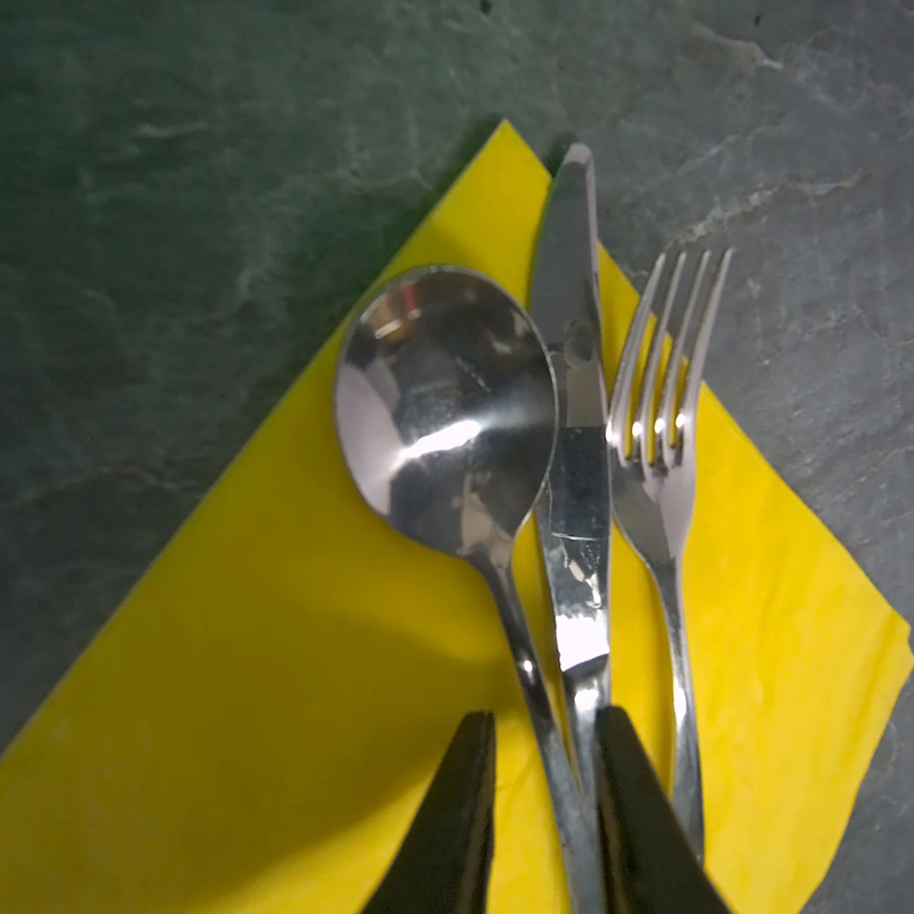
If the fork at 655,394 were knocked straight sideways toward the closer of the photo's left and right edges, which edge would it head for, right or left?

right

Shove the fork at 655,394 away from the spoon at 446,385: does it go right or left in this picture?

right

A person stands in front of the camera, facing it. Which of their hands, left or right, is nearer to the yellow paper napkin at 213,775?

right

